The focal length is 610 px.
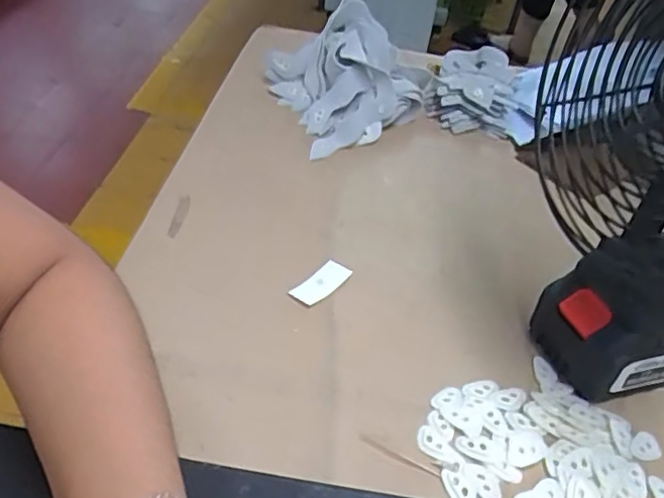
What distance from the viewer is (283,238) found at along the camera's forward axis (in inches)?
20.03

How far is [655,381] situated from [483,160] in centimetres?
30.4

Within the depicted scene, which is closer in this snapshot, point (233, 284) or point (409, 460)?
point (409, 460)

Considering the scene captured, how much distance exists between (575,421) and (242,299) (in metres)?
0.238

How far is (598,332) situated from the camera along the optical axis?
387 mm

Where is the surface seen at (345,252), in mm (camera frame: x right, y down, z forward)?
(11, 3, 497)

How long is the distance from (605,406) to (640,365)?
0.038 metres

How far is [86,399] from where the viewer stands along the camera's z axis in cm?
23.1

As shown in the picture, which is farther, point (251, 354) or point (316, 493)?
point (251, 354)

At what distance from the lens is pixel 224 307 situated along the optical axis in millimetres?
435

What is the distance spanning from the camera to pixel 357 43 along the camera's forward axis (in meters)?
0.666

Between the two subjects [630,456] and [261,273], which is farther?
[261,273]

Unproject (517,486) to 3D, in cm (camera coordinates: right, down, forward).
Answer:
(10.7, 13.8, 35.3)

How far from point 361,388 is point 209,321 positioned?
117mm

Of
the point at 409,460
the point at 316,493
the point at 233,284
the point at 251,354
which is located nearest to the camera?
the point at 316,493

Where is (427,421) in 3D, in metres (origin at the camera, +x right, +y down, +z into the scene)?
(0.059, 0.108, 0.378)

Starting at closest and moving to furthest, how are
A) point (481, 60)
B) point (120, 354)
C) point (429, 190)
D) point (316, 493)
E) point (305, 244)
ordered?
point (120, 354)
point (316, 493)
point (305, 244)
point (429, 190)
point (481, 60)

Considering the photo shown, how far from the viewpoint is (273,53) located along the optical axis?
0.686 metres

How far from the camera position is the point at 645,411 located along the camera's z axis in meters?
0.409

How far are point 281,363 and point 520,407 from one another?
6.18 inches

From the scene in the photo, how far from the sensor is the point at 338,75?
0.628m

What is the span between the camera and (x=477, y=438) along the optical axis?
0.371 meters

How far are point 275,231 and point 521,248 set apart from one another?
0.206m
